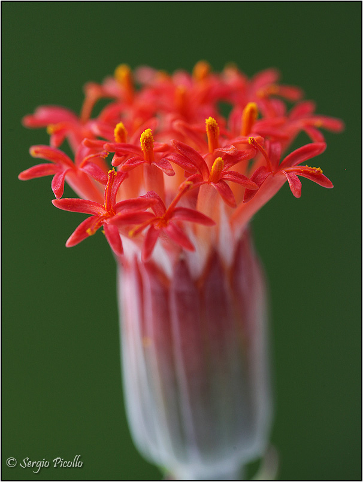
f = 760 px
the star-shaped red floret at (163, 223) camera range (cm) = 4.7
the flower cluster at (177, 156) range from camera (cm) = 4.8
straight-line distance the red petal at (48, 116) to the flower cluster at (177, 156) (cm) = 1.4
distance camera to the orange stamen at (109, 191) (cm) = 4.7
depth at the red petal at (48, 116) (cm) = 5.8
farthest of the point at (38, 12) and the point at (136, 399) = point at (38, 12)
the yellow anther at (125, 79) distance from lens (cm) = 6.0
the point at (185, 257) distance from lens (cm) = 5.2
